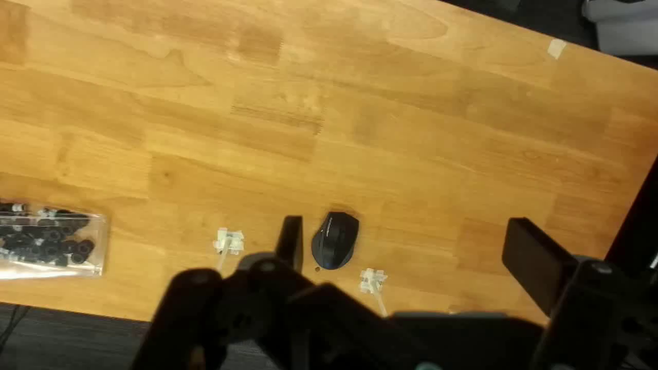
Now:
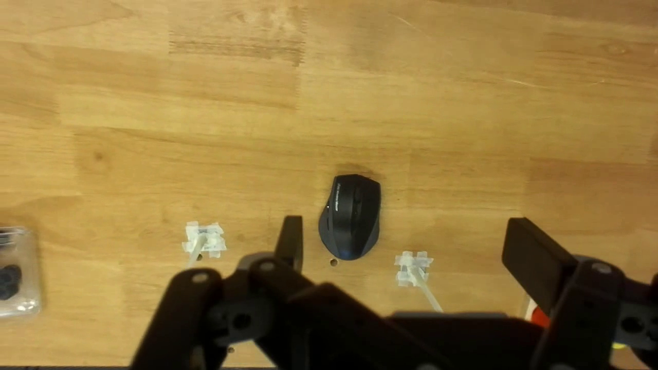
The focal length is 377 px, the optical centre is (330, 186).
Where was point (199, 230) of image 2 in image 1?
[227, 234]
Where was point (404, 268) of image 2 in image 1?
[366, 280]
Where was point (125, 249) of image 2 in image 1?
[171, 240]
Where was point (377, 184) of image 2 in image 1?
[357, 220]
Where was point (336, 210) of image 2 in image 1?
[326, 236]
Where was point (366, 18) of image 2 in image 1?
[368, 111]
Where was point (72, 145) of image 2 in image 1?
[149, 164]
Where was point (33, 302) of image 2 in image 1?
[97, 268]
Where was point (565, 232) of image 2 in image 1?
[480, 270]
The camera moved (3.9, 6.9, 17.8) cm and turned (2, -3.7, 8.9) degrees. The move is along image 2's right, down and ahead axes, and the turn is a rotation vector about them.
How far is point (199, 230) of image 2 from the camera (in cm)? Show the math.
Same point in image 1: (227, 234)
Lens distortion: small
Without the rotation = (227, 234) rotated by (-2, 3.7, -8.9) degrees = (262, 260)
Disparity in x = 262 - 199 = 63 px
Pixels from centre = 262 - 330 = -68 px
Depth = (focal length × move right - pixels from centre × move ahead) / disparity = (377 × 3.9 - (-68) × 17.8) / 63 = (1470.3 - (-1210.4)) / 63 = 2680.7 / 63 = 42.6 cm
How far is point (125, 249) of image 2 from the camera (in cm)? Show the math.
Same point in image 1: (171, 240)
Lens distortion: small
Without the rotation = (171, 240) rotated by (-2, 3.7, -8.9) degrees = (209, 274)
Disparity in x = 209 - 125 = 84 px
Pixels from centre = 209 - 330 = -121 px
Depth = (focal length × move right - pixels from centre × move ahead) / disparity = (377 × 3.9 - (-121) × 17.8) / 84 = (1470.3 - (-2153.8)) / 84 = 3624.1 / 84 = 43.1 cm
